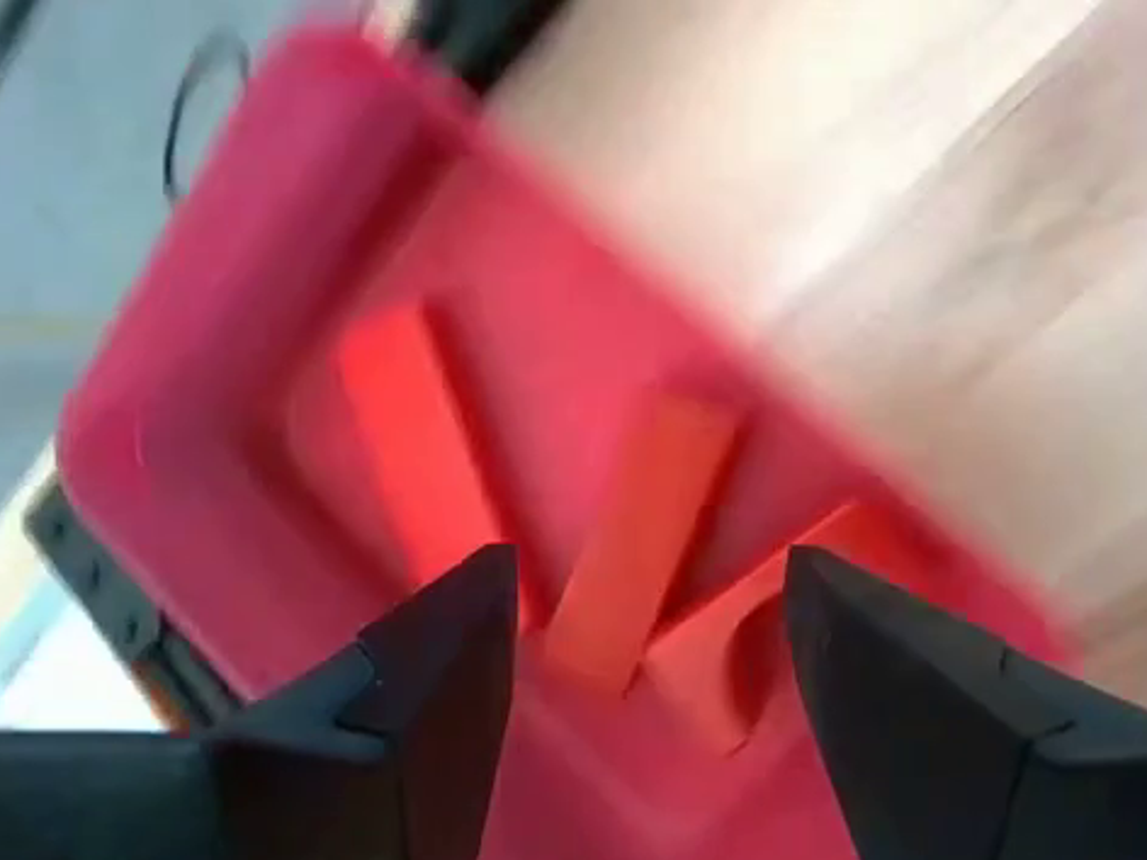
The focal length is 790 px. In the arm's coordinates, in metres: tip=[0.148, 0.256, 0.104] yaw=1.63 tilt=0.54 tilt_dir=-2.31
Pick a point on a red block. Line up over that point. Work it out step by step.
Red block: at (657, 501)
Spot straight below the gripper: (771, 531)
Offset right in the image ≈ -0.026 m
Offset up in the image ≈ 0.008 m
Image right, in the arm's axes = (cos(yaw), sin(yaw)) = (cos(1.63), sin(1.63)) = (-0.059, 0.998)
Image up, in the arm's axes = (-sin(yaw), cos(yaw)) = (-0.998, -0.059)
Move = offset right × image right + offset up × image up = -0.026 × (-0.059, 0.998) + 0.008 × (-0.998, -0.059) = (-0.006, -0.026) m
New position = tip + move = (0.148, 0.256) + (-0.006, -0.026) = (0.142, 0.230) m
Length of the move = √((-0.006)² + (-0.026)²) = 0.027 m
Lined up already (within 0.02 m)? 0.027 ≥ 0.02, so no
